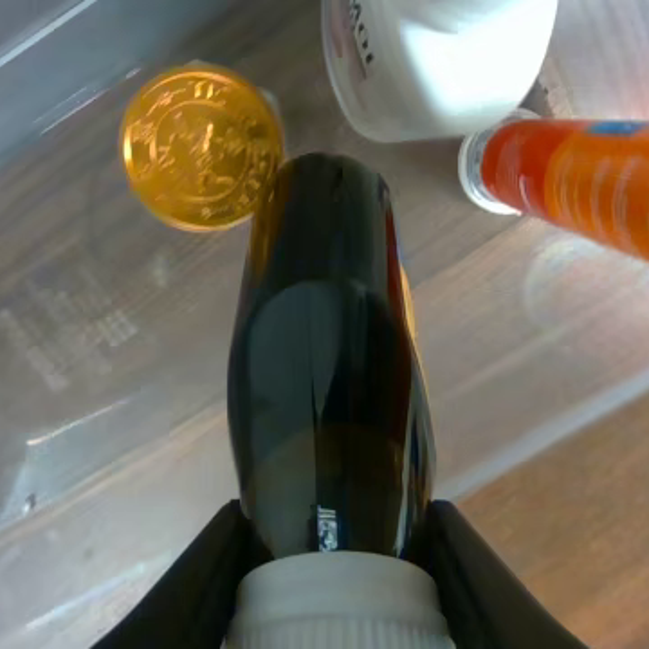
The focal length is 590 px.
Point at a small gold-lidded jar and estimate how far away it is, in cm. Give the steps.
Pixel: (201, 123)
Edge pixels: (153, 213), (244, 81)
Span in the image = √((244 - 153)² + (213 - 81)²) = 160 px
Physical span ≈ 3.8 cm
Depth = focal length × physical span / span in the image = 590 × 3.8 / 160 = 14.0 cm
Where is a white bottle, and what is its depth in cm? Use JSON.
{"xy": [433, 60], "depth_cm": 10.3}
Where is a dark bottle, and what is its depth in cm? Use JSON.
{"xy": [332, 442], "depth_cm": 8.1}
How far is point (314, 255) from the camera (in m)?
0.097
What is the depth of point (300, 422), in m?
0.083
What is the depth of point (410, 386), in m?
0.092
